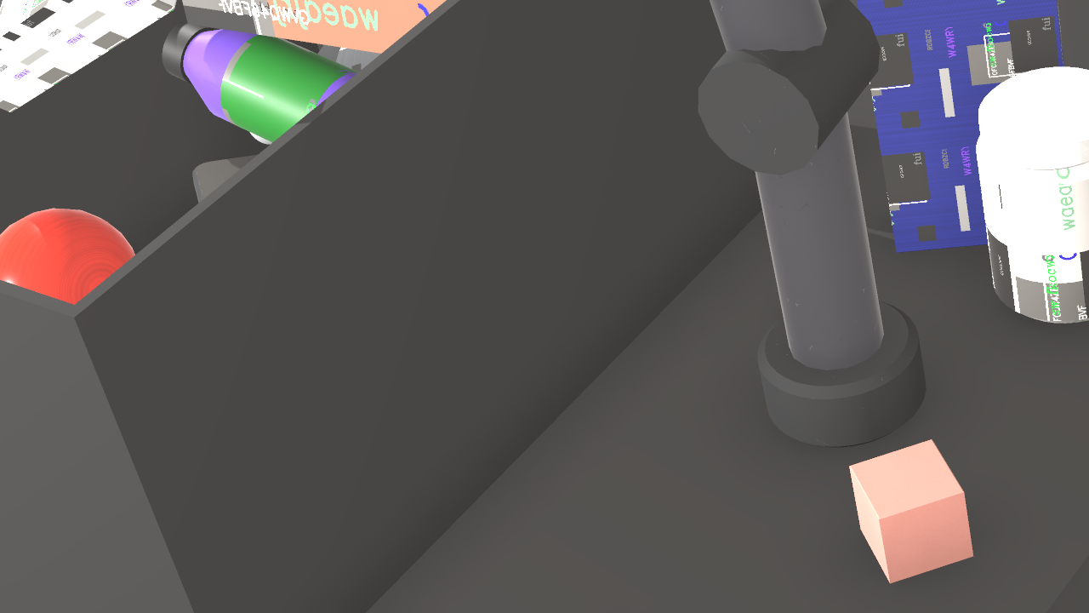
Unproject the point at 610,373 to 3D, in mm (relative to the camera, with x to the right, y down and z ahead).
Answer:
(31, 31, 1160)

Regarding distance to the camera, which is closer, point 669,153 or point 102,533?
point 102,533

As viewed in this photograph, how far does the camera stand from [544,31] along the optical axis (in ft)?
3.50

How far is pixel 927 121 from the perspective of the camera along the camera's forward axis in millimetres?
1139

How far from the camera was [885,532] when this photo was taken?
992 mm

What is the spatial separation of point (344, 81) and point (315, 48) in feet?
0.73

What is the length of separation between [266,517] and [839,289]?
0.26 metres

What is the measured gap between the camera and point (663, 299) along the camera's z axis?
118.8 cm

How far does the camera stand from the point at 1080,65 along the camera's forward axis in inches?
50.51

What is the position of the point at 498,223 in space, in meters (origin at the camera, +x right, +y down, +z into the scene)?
(-0.020, -0.036, 1.073)

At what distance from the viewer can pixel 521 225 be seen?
1087mm

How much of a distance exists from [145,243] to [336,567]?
1.111 ft

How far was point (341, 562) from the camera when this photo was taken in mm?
1041

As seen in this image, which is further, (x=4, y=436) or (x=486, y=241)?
(x=486, y=241)

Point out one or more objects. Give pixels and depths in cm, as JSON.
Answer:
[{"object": "block", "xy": [911, 511], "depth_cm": 98.9}]

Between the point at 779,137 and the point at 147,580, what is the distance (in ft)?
1.01

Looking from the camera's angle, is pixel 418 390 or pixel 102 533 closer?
pixel 102 533

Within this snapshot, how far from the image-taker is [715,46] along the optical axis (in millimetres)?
1174
